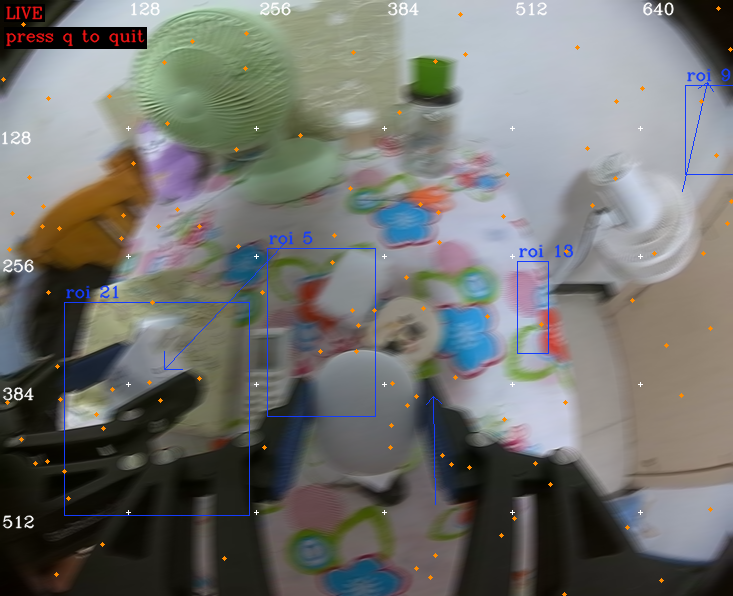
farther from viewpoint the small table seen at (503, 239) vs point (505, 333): the small table seen at (503, 239)
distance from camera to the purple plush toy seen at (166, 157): 355 mm
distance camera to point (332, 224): 367 mm
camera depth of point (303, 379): 115 mm
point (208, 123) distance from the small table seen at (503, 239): 395 mm
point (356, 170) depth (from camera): 415 mm
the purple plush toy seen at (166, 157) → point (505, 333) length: 598 mm
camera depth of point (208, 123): 226 mm
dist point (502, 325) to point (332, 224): 251 mm
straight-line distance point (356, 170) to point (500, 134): 321 mm
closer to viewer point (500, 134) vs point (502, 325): point (502, 325)
